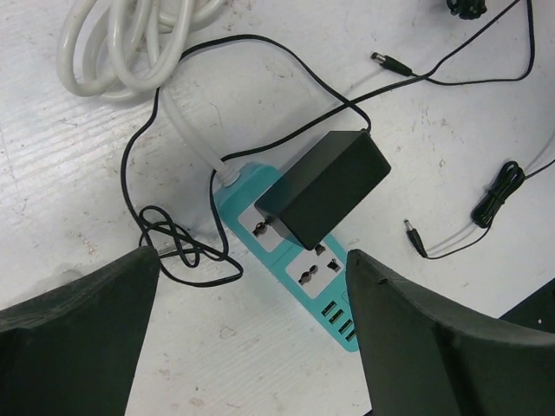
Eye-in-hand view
Straight-line distance from the fingertips of the gripper to the small black plug at (389,64): greater than 4 in? Answer yes or no.
Yes

To get the large black adapter at (341,169) to the small black plug at (389,64), which way does it have to go in the frame: down or up?
Up

After a forward step of 1 in, would the gripper's fingertips sit short of the teal power strip at (308,270)? Answer yes or no.
Yes

which direction should the gripper slide sideways so it gets closer to the teal power strip at (308,270)?
Right

the spot where the large black adapter at (341,169) is: what camera-relative move (left/right, up/down, forward/back) gets the teal power strip at (308,270) there? Measure in inches.
Right: 0.5 in, then up: 2.5 in, then back: 2.1 in

